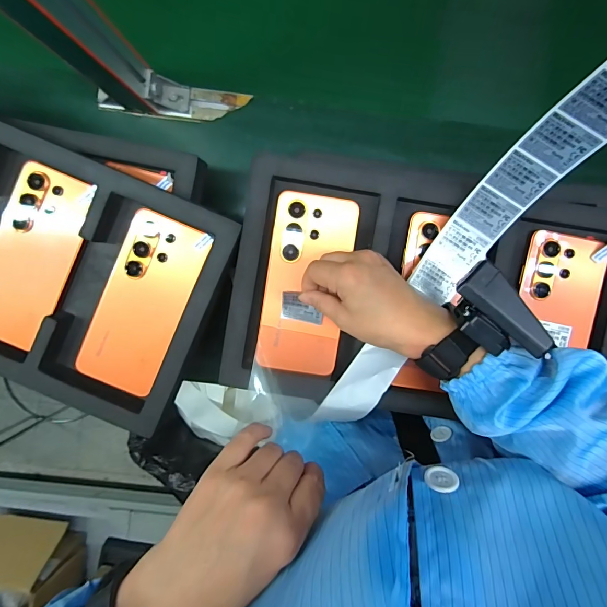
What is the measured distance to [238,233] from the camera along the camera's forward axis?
0.336 meters

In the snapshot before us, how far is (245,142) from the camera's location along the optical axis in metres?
0.463

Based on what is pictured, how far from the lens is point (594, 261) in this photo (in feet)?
1.085

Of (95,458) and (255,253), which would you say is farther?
(95,458)

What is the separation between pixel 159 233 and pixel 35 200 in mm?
120

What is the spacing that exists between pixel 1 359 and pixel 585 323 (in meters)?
0.558

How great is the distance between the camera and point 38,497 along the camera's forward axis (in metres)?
1.206

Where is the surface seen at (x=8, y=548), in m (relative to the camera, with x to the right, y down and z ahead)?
(-0.754, 0.621, 1.065)

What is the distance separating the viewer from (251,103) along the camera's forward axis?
1.534ft

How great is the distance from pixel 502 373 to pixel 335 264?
5.58 inches

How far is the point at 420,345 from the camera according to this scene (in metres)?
0.270

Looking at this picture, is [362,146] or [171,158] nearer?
[171,158]

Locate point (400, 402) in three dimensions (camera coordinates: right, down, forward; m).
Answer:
(0.102, 0.099, 0.379)

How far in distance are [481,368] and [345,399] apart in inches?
5.53

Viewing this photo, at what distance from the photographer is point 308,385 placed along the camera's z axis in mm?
365

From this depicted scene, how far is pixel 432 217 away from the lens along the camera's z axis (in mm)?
332

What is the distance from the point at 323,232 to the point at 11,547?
1262mm

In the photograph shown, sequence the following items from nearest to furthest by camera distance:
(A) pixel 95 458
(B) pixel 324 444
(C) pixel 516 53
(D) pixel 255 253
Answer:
1. (D) pixel 255 253
2. (B) pixel 324 444
3. (C) pixel 516 53
4. (A) pixel 95 458

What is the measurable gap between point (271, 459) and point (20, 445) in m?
1.360

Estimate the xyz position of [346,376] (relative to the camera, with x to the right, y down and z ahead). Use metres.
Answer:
(0.041, 0.066, 0.345)

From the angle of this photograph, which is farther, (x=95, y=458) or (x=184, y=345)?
(x=95, y=458)

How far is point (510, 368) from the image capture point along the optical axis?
0.800ft

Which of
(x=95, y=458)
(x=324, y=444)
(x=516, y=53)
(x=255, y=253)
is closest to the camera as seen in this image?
(x=255, y=253)
